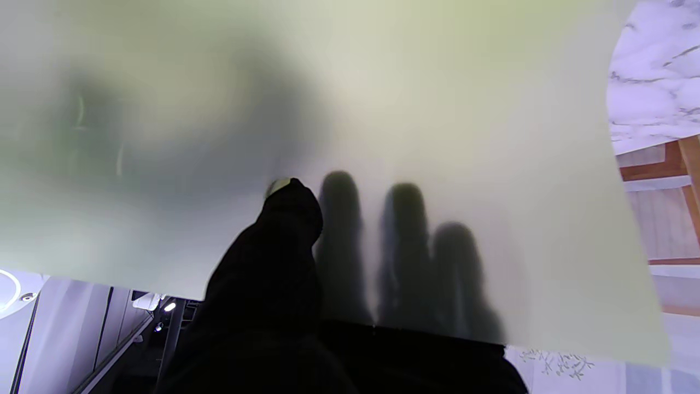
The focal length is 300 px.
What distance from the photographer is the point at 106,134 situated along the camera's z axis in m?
0.135

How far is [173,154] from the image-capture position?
0.442ft

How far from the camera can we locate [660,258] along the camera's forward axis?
39.3 centimetres

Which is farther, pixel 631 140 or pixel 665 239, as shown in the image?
pixel 665 239

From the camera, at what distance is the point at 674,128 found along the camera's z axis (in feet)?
0.932

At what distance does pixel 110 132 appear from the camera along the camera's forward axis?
0.442 ft

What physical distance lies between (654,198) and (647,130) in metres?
0.180

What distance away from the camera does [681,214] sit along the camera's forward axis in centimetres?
38.2

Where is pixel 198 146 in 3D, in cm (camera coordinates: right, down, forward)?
(-6.6, -2.8, 13.4)

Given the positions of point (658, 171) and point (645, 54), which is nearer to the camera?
point (645, 54)

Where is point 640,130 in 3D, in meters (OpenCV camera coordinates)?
(0.298, -0.079, 0.296)

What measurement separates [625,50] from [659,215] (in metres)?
0.327

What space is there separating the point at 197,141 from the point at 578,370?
583mm

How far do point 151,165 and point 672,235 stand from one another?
0.581 m

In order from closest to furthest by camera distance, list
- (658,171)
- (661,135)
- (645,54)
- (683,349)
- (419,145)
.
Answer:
(419,145) < (645,54) < (661,135) < (683,349) < (658,171)

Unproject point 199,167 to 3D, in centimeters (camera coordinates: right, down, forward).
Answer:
(-6.5, -1.9, 13.4)

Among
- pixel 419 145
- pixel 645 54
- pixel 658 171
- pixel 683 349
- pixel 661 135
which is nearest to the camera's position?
pixel 419 145

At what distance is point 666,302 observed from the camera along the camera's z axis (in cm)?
38.0

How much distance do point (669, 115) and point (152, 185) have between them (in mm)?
413

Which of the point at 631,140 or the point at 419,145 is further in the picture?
the point at 631,140

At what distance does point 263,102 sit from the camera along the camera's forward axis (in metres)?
0.135

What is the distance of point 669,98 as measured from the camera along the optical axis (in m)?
0.245

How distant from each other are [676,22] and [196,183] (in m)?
0.294
